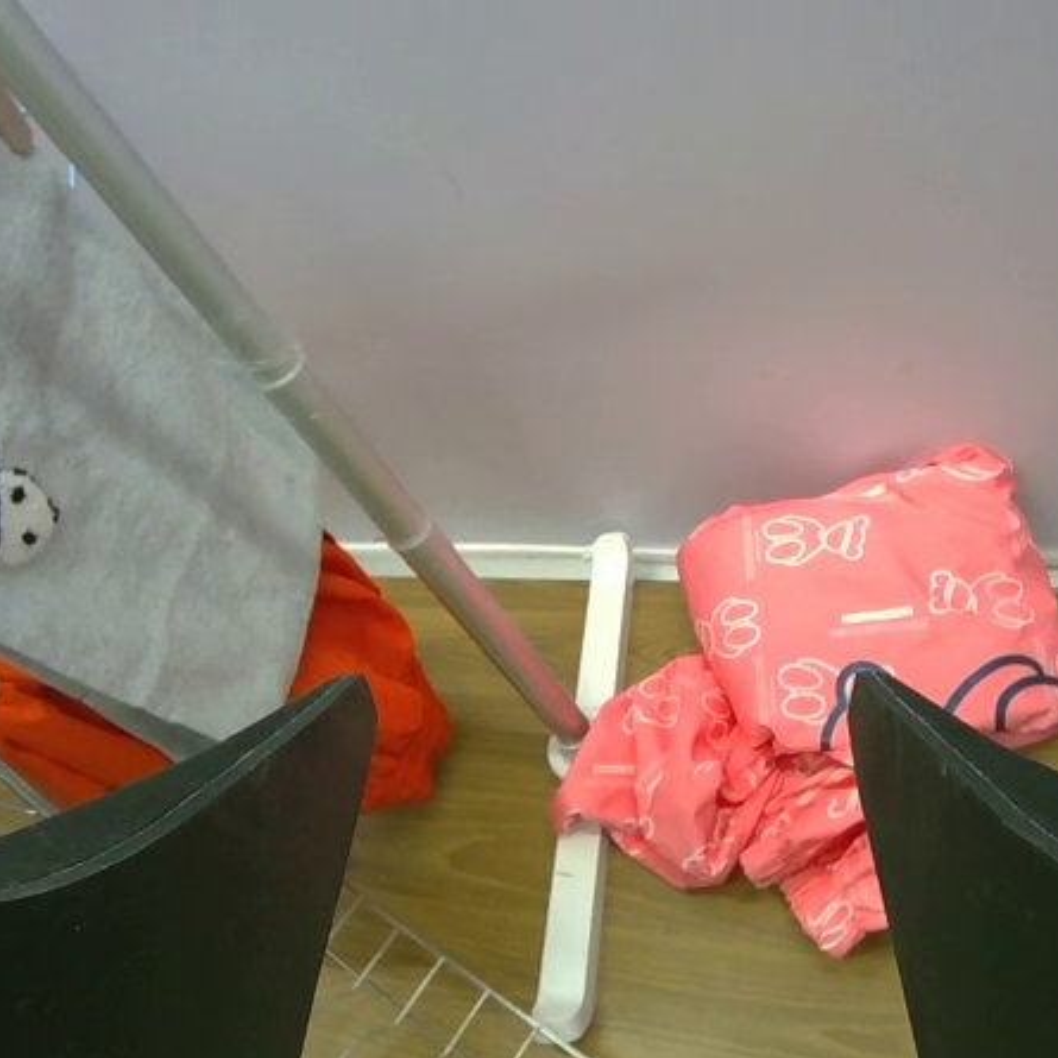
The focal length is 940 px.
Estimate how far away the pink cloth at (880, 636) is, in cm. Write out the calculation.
Actual size ≈ 30.7 cm
Opposite edges: (757, 883), (976, 445)
Size in pixels = √((976 − 757)² + (883 − 445)²) = 490 px
Distance from the camera = focal length × actual size / size in pixels = 940 × 30.7 / 490 = 58.9 cm
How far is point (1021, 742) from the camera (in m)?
0.553
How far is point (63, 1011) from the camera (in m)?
0.071
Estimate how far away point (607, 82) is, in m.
0.466
